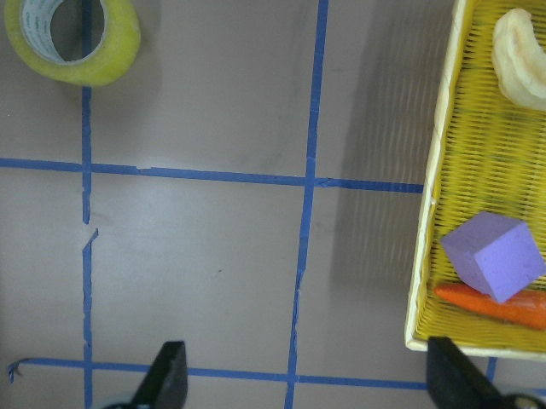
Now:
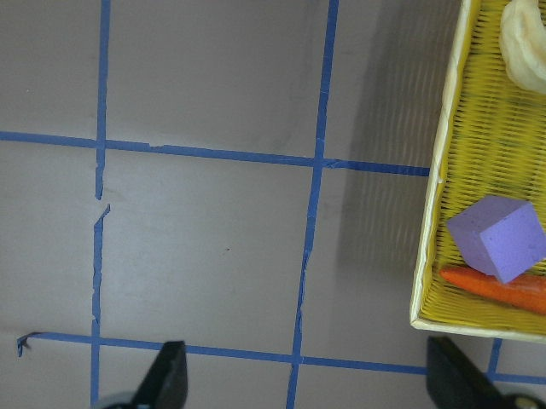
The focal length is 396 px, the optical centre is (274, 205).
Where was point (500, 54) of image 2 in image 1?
[493, 69]
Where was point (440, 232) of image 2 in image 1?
[434, 249]
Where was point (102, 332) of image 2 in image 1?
[95, 357]
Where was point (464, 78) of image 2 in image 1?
[456, 94]
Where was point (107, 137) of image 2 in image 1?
[93, 161]
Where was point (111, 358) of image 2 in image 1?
[104, 382]
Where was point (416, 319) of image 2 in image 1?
[411, 340]
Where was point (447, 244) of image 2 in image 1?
[441, 261]
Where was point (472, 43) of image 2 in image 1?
[464, 57]
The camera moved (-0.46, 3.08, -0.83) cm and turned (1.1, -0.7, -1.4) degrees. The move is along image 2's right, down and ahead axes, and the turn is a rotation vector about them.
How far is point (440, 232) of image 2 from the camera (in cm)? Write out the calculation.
Match in image 1: (434, 249)
Lens distortion: small
Corrected for the turn = (434, 249) rotated by (-1.1, 0.7, 1.4) degrees = (439, 261)
Parallax in y = 261 − 232 = 29 px
Pixels from centre = 261 − 205 = 56 px
Depth = (focal length × move down − pixels from centre × move ahead) ÷ parallax = (396 × 3.08 − 56 × (-0.83)) ÷ 29 = (1219.68 − (-46.48)) ÷ 29 = 1266.16 ÷ 29 = 43.7 cm
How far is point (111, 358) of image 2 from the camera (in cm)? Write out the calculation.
Match in image 1: (104, 382)
Lens distortion: small
Corrected for the turn = (104, 382) rotated by (-1.1, 0.7, 1.4) degrees = (104, 386)
Parallax in y = 386 − 358 = 28 px
Pixels from centre = 386 − 205 = 181 px
Depth = (focal length × move down − pixels from centre × move ahead) ÷ parallax = (396 × 3.08 − 181 × (-0.83)) ÷ 28 = (1219.68 − (-150.23)) ÷ 28 = 1369.91 ÷ 28 = 48.9 cm
